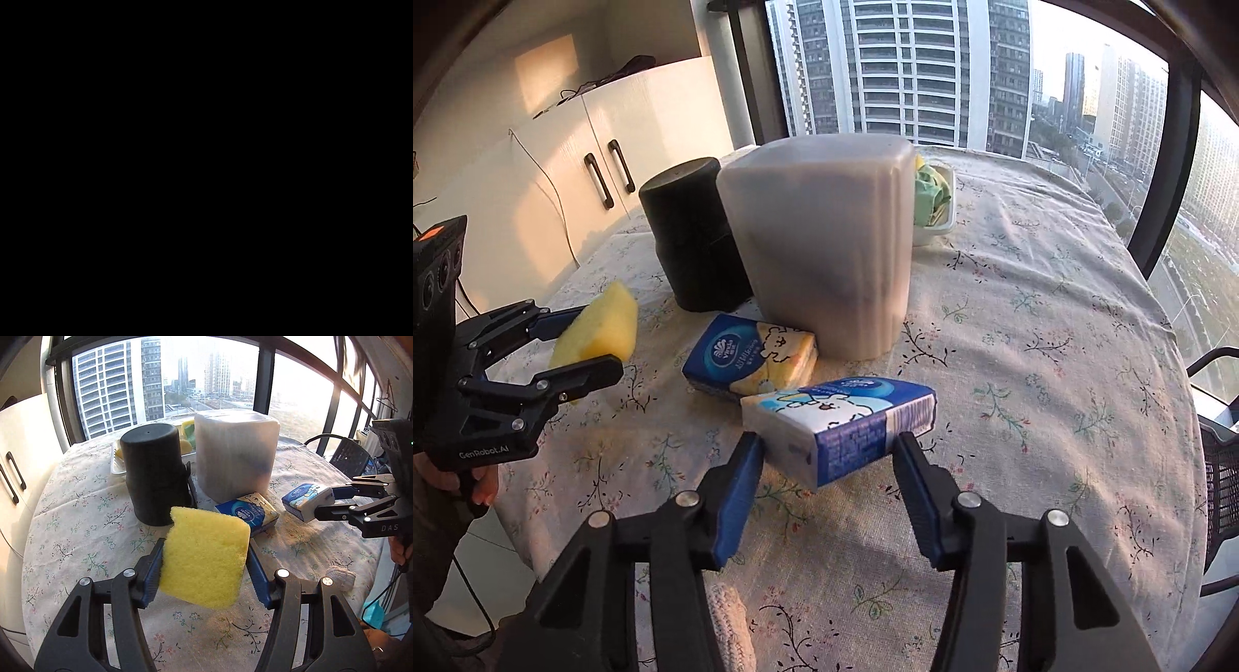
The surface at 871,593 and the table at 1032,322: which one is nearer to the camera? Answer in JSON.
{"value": "surface at 871,593"}
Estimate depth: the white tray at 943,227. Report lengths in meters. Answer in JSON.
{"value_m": 0.243}
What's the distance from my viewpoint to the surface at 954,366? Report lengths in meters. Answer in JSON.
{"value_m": 0.196}
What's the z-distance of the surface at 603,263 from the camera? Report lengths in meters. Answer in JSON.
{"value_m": 0.359}
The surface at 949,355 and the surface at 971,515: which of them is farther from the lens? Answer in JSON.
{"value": "surface at 949,355"}
